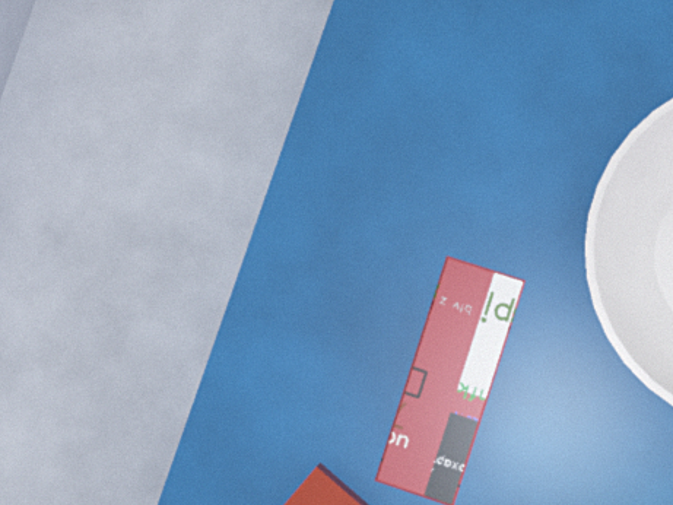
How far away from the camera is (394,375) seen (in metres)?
0.450

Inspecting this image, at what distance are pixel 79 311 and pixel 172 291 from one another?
0.050 m

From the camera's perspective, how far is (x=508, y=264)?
1.473 ft

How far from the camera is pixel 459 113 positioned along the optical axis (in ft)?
1.495

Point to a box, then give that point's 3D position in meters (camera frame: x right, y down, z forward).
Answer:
[450,381], at (0.039, 0.044, 0.371)

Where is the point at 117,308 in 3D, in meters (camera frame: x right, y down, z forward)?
(-0.111, 0.029, 0.558)

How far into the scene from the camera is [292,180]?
46.0cm

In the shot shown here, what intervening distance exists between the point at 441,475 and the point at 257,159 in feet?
0.776

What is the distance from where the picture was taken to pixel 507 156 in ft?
1.485

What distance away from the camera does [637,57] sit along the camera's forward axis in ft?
1.479

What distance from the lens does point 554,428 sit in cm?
44.2

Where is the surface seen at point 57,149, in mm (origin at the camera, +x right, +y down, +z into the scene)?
(-144, -53, 567)

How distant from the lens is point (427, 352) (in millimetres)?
373
